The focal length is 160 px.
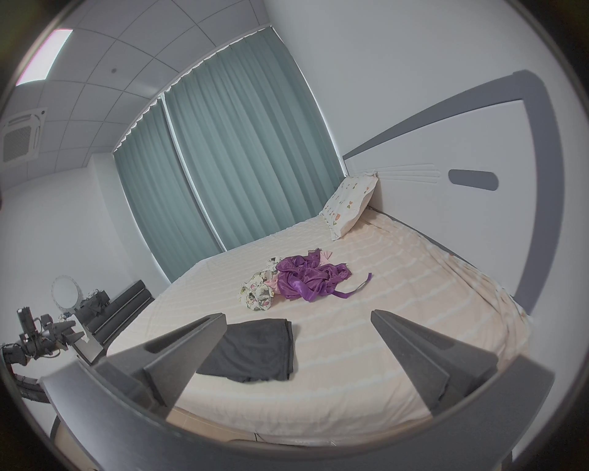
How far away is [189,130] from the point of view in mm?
1583

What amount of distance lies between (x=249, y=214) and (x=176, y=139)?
147.6 cm

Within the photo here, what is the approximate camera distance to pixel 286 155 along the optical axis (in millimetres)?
1655

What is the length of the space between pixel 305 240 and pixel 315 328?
0.712 meters

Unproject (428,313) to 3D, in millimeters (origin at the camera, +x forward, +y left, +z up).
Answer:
(289, -326, -187)

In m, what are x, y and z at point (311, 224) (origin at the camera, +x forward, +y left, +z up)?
(1.355, -0.152, 0.097)

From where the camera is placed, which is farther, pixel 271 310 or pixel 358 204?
pixel 358 204

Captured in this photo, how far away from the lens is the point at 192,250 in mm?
2179

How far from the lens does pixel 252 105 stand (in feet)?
4.798

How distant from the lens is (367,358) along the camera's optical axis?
27.6 centimetres

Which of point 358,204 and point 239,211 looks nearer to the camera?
point 358,204

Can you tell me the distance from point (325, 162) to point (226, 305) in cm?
164.0

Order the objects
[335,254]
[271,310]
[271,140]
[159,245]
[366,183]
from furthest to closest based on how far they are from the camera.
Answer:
1. [159,245]
2. [271,140]
3. [366,183]
4. [335,254]
5. [271,310]

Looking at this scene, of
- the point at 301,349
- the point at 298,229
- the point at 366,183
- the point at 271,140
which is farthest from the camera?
the point at 271,140

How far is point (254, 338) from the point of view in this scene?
0.426 meters

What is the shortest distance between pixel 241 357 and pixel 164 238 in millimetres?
2651

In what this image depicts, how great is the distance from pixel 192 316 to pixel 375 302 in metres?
0.855

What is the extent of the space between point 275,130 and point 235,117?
52.1 cm

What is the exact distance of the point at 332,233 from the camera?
0.979 metres

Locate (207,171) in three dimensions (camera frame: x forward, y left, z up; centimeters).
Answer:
(176.1, 107.6, 81.0)

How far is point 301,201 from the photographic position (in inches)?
71.82

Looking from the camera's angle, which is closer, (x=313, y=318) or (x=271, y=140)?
(x=313, y=318)

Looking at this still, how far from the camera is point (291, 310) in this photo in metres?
0.526
